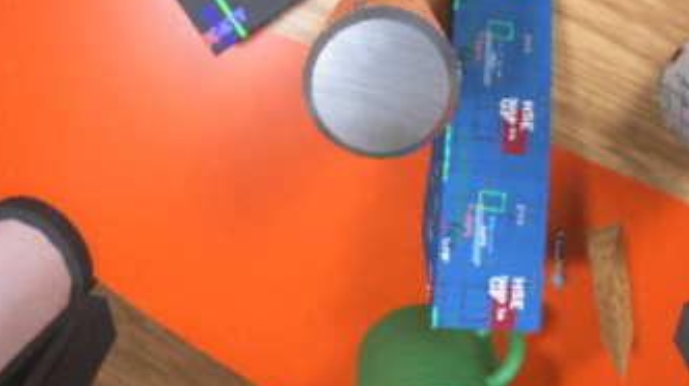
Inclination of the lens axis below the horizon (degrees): 66°
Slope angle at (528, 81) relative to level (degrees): 30°
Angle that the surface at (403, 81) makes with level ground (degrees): 0°
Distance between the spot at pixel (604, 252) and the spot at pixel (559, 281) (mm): 41 millimetres
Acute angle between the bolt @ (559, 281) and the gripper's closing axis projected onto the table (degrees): 87°
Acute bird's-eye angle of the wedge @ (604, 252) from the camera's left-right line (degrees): 72°
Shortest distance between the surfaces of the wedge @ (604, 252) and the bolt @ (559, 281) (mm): 14 millimetres
